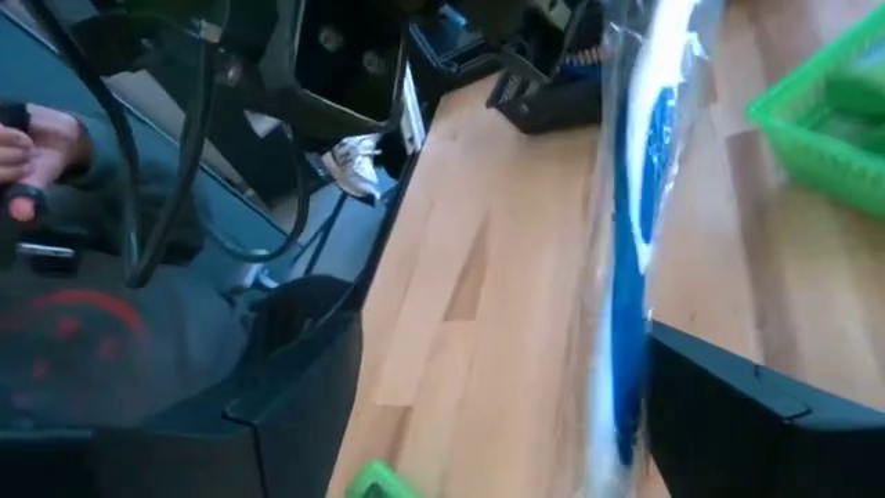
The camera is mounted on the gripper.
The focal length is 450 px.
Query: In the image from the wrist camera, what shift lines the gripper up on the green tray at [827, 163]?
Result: 181 millimeters right, then 17 millimeters up
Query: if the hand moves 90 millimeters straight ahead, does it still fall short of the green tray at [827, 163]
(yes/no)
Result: Yes
